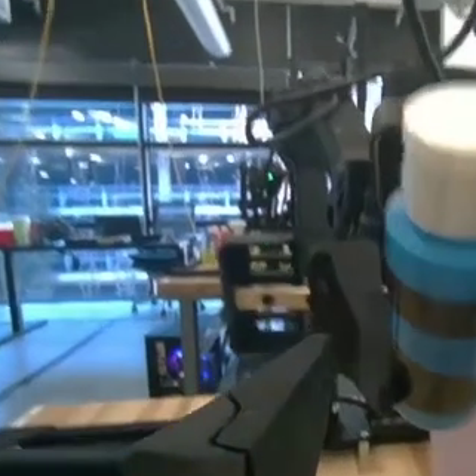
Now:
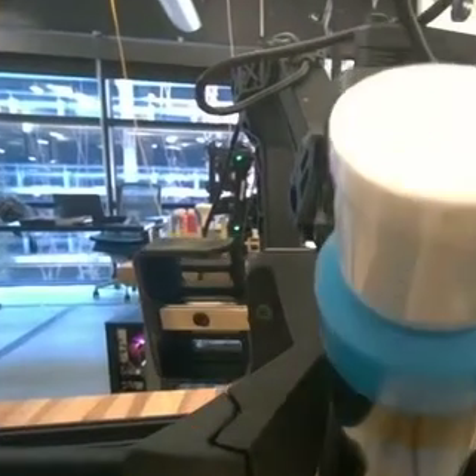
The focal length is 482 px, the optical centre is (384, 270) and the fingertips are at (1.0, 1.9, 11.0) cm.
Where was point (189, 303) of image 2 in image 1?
[256, 287]
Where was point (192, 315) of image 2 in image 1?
[261, 296]
